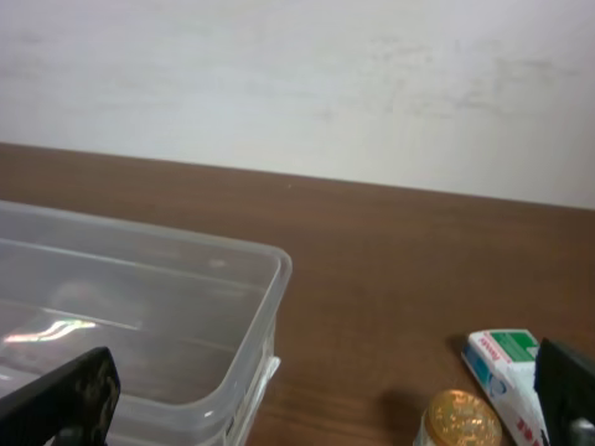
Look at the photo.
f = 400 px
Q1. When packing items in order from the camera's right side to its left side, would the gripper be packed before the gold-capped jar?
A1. no

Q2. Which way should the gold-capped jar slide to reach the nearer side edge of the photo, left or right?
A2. right

